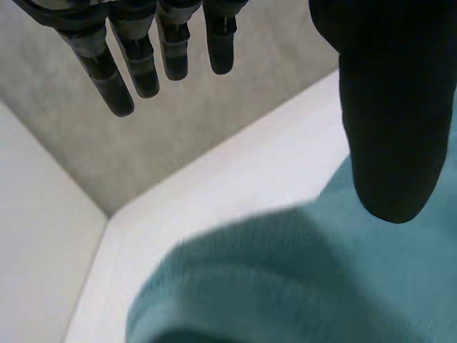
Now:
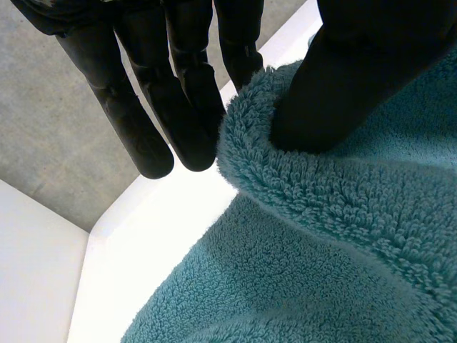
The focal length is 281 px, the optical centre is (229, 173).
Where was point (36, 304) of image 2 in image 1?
[57, 272]
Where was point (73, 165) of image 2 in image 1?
[111, 155]
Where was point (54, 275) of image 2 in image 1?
[75, 250]
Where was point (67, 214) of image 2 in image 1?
[94, 197]
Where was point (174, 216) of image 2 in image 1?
[191, 226]
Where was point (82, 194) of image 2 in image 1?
[112, 183]
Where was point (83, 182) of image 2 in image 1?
[116, 173]
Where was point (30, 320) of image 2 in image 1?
[50, 285]
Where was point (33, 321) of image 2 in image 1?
[52, 287]
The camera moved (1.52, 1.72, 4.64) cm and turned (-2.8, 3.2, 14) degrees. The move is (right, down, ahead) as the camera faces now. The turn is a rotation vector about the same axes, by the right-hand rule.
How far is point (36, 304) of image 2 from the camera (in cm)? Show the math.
Match in image 1: (57, 272)
Lens distortion: small
Corrected for the turn = (57, 272) rotated by (2.8, -3.2, -14) degrees = (67, 301)
Disparity in x = 67 - 36 = 31 px
Pixels from centre = 67 - 229 = -162 px
Depth = (focal length × move right - pixels from centre × move ahead) / disparity = (281 × 1.52 - (-162) × 4.64) / 31 = (427.12 - (-751.68)) / 31 = 1178.8 / 31 = 38.0 cm
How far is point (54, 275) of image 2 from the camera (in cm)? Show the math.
Match in image 1: (75, 250)
Lens distortion: small
Corrected for the turn = (75, 250) rotated by (2.8, -3.2, -14) degrees = (79, 275)
Disparity in x = 79 - 54 = 25 px
Pixels from centre = 79 - 229 = -150 px
Depth = (focal length × move right - pixels from centre × move ahead) / disparity = (281 × 1.52 - (-150) × 4.64) / 25 = (427.12 - (-696)) / 25 = 1123.12 / 25 = 44.9 cm
